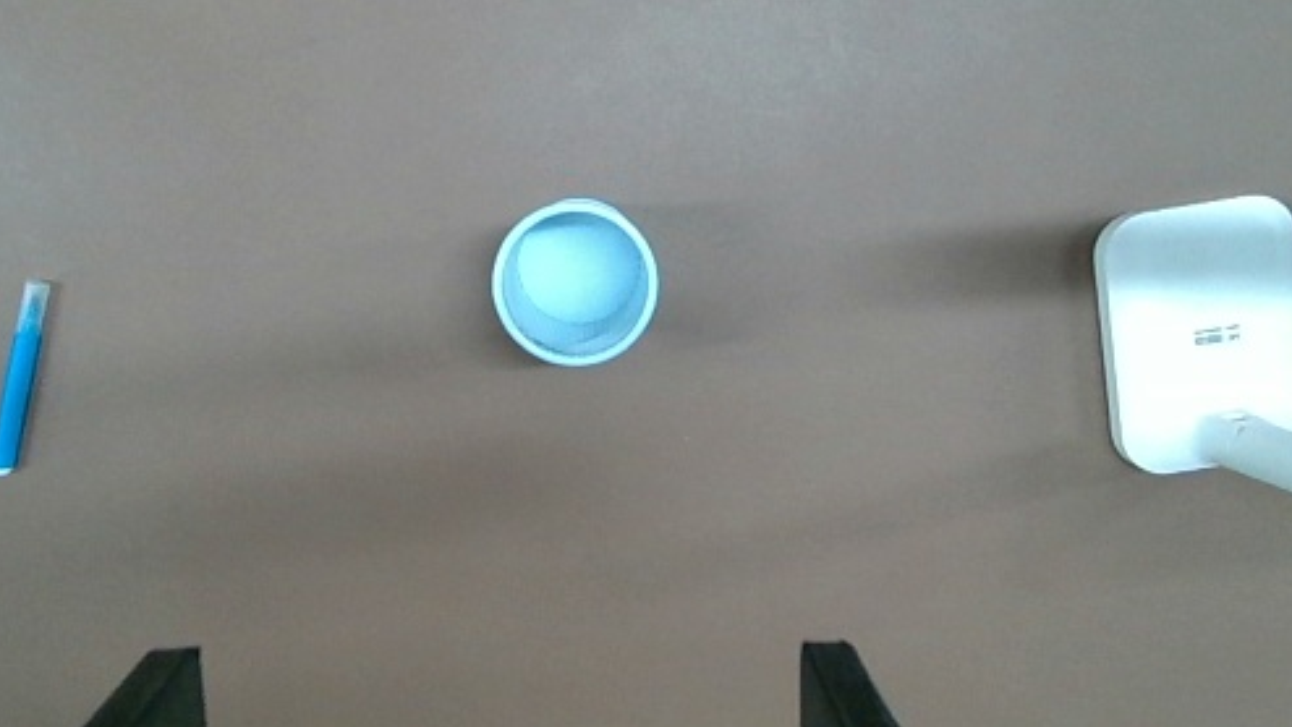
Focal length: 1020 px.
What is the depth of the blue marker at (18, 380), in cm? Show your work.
Real size ≈ 13.1 cm
Endpoints: (1, 473), (38, 280)
Size in pixels = √((38 - 1)² + (473 - 280)²) = 197 px
Distance from the camera = focal length · real size / size in pixels = 1020 · 13.1 / 197 = 67.8 cm
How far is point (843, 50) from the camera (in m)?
0.626
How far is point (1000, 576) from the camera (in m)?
0.669
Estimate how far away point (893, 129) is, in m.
0.632
